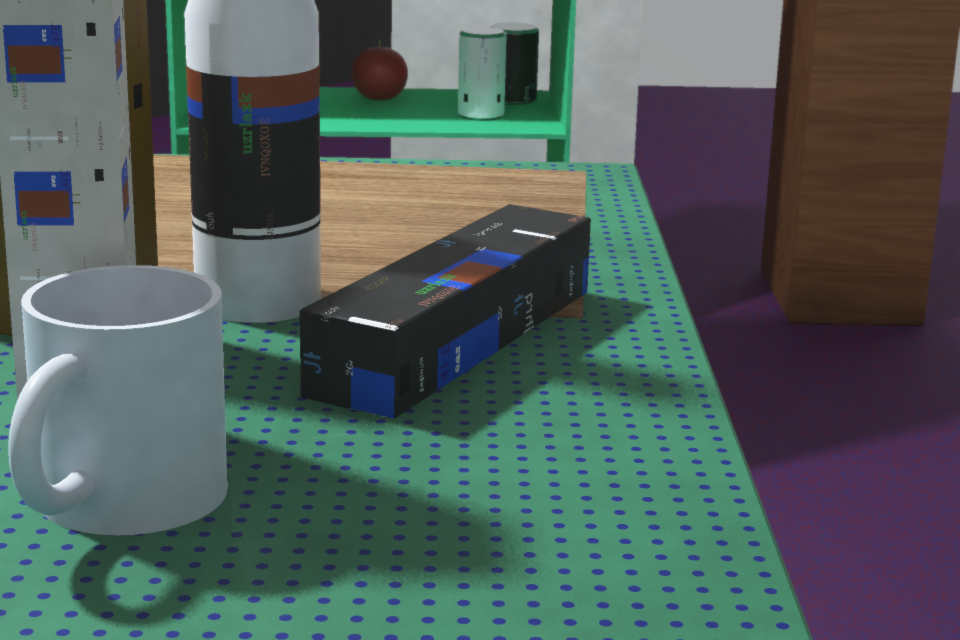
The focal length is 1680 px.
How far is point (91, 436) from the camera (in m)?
0.56
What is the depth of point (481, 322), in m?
0.73
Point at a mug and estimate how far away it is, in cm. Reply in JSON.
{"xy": [121, 400], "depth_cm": 56.1}
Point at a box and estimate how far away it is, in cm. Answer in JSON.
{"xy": [441, 309], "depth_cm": 69.4}
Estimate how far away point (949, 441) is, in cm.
279.7
